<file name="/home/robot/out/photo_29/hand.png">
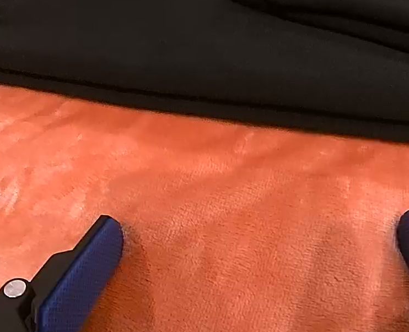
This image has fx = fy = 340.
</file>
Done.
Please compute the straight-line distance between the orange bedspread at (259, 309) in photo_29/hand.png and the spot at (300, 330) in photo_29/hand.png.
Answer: 0.015 meters
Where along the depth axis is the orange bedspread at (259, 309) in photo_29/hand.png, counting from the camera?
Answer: 0.099 meters
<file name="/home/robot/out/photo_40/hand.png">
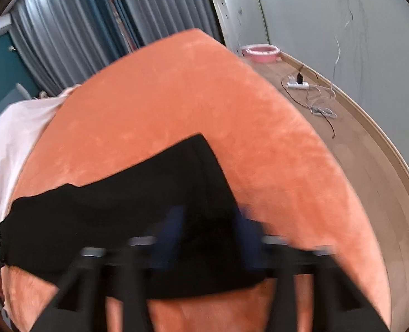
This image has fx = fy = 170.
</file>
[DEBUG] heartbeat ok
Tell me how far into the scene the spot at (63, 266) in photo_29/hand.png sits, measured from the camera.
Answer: 0.090 meters
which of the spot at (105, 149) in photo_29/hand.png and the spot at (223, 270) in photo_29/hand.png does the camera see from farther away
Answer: the spot at (105, 149) in photo_29/hand.png
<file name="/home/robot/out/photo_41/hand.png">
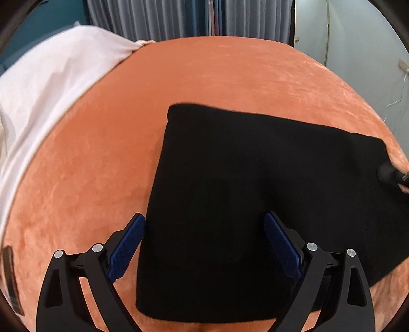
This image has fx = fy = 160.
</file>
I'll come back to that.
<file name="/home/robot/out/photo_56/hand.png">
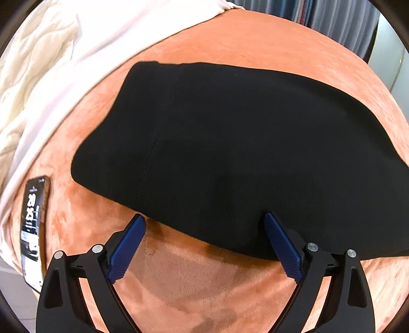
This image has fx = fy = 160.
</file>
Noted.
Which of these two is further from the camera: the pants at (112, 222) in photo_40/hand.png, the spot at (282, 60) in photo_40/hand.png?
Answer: the spot at (282, 60) in photo_40/hand.png
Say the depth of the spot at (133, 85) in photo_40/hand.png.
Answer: 0.435 meters
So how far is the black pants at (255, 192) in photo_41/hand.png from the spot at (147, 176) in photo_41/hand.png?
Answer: 0.125 meters
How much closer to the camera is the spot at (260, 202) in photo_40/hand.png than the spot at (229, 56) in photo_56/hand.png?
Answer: 0.106 meters
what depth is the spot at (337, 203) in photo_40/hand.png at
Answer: 0.119 meters
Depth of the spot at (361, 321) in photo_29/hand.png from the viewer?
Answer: 0.090 meters
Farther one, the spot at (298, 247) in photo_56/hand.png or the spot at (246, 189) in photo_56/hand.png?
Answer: the spot at (246, 189) in photo_56/hand.png
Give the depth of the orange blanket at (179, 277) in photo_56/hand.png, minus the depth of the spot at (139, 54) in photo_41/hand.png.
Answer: -0.635 meters
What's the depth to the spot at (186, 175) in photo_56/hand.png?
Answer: 0.133 meters
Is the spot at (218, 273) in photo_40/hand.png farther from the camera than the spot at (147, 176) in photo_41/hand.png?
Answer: no
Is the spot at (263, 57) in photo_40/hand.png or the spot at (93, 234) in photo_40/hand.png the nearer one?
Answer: the spot at (93, 234) in photo_40/hand.png
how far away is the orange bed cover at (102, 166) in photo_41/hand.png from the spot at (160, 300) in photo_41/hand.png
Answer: 0.195 meters
